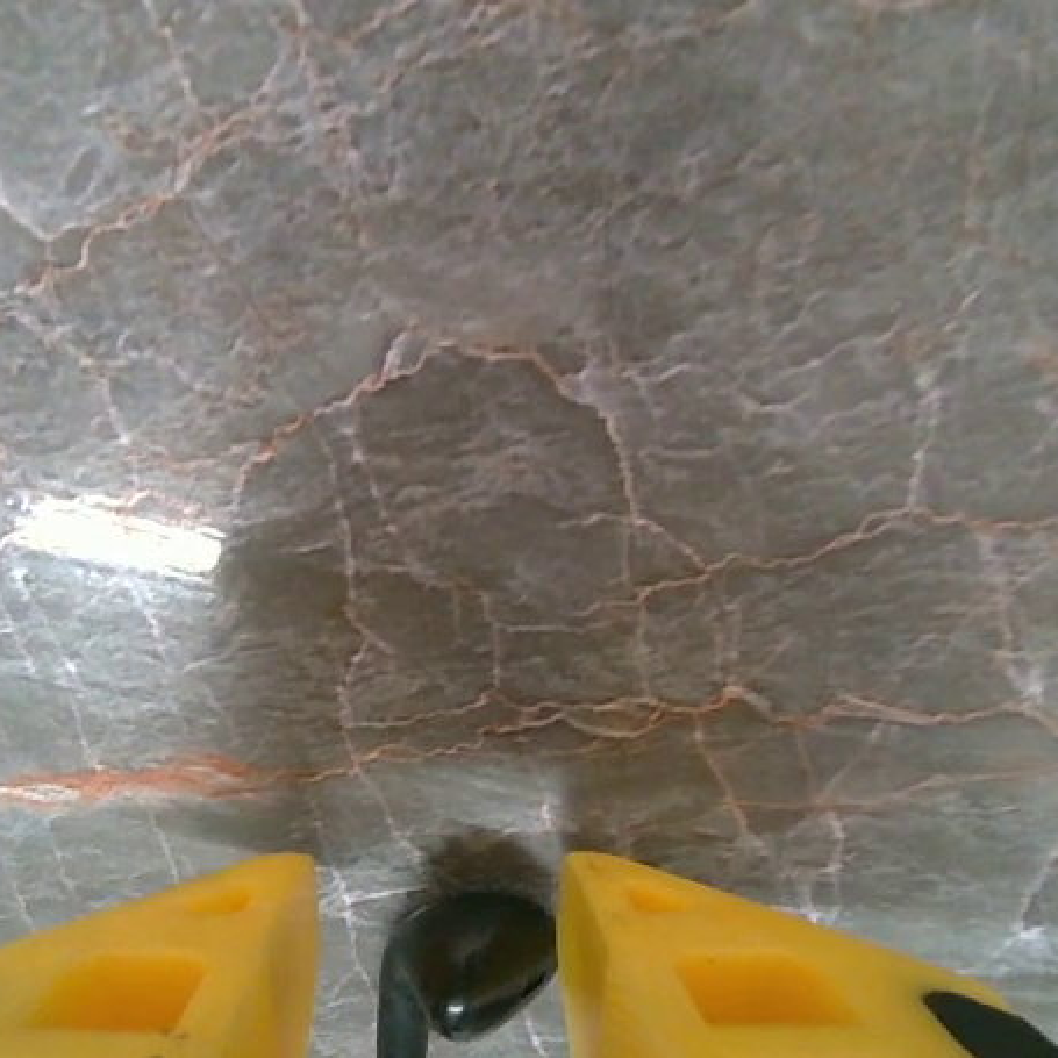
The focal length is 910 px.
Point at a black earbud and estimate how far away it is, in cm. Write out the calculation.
Position in the image: (468, 961)
Endpoints: (414, 910), (489, 1030)
Size in pixels = sqrt((489 - 414)^2 + (1030 - 910)^2) = 142 px
True size ≈ 1.4 cm
Distance = focal length * true size / size in pixels = 910 * 1.4 / 142 = 9.0 cm
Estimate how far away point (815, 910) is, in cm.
9.5
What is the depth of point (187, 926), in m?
0.074
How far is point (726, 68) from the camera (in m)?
0.064
